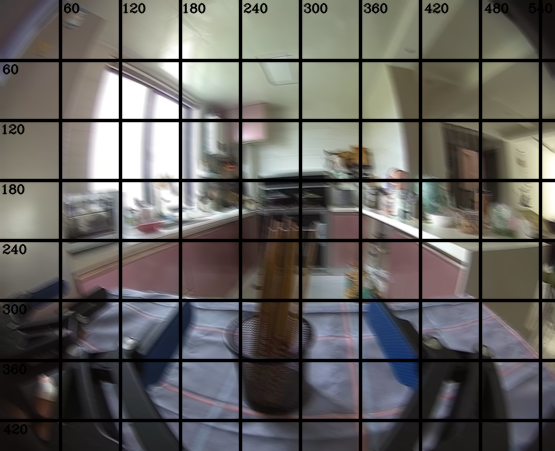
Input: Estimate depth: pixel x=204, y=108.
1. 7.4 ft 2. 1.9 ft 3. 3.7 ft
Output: 1. 7.4 ft
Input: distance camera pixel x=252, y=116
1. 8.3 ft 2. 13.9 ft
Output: 1. 8.3 ft
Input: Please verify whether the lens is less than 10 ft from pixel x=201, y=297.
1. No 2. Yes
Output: 2. Yes
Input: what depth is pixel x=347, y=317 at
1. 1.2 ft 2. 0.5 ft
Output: 1. 1.2 ft
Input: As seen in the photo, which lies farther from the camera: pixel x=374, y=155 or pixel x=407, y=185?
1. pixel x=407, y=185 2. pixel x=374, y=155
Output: 2. pixel x=374, y=155
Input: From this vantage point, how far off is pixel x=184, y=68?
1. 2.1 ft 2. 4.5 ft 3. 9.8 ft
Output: 2. 4.5 ft
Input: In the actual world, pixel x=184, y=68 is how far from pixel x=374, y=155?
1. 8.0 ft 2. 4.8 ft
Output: 1. 8.0 ft
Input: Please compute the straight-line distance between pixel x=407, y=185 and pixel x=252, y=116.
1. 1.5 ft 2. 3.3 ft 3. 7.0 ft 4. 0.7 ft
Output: 3. 7.0 ft
